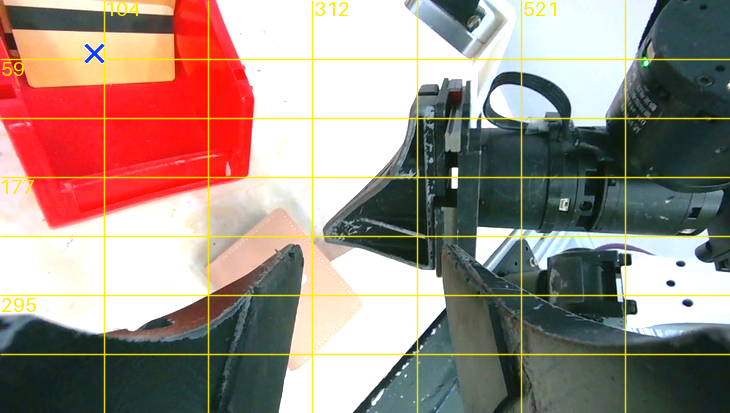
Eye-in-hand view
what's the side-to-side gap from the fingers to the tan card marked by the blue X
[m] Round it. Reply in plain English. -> I'd say 0.18m to the left.
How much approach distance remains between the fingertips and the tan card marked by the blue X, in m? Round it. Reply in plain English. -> The tan card marked by the blue X is 0.14m ahead.
